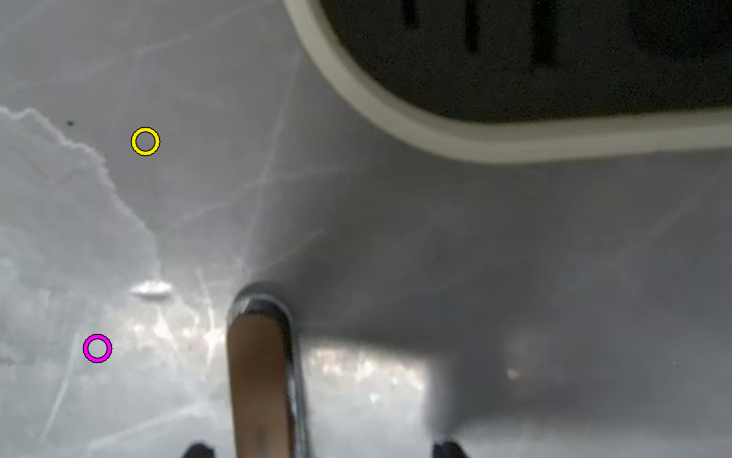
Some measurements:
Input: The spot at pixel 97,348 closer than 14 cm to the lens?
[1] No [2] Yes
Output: [2]
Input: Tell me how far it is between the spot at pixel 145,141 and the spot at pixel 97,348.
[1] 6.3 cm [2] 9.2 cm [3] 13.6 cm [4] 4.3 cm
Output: [4]
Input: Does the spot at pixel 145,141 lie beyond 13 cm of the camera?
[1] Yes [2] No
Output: [2]
